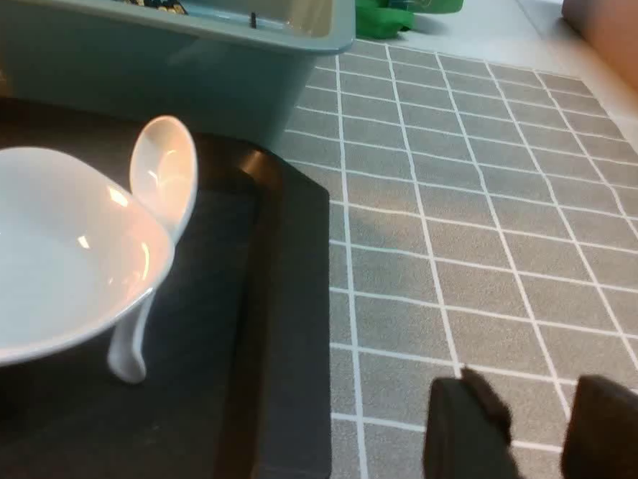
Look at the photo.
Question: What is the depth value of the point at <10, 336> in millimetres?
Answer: approx. 257 millimeters

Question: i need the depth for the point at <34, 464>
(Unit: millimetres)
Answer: approx. 227 millimeters

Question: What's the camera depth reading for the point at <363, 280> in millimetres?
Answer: approx. 354 millimeters

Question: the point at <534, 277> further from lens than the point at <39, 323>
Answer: yes

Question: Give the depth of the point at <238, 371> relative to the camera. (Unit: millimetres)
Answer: approx. 272 millimeters

